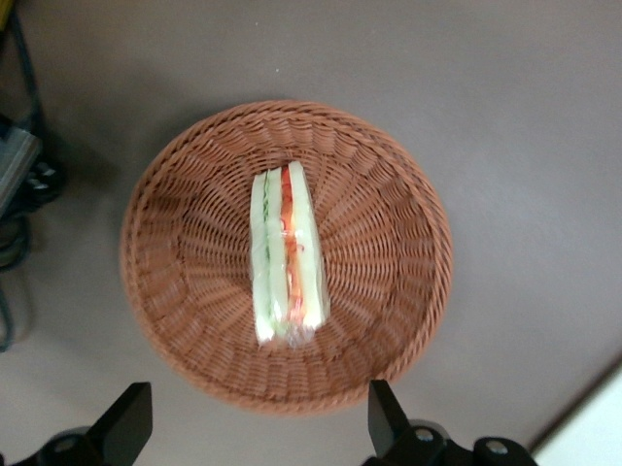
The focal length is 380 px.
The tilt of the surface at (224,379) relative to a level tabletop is 55°.
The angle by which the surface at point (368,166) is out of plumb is 30°.
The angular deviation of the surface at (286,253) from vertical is 49°.
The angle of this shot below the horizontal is 76°.
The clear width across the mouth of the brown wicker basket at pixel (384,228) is 27 cm.
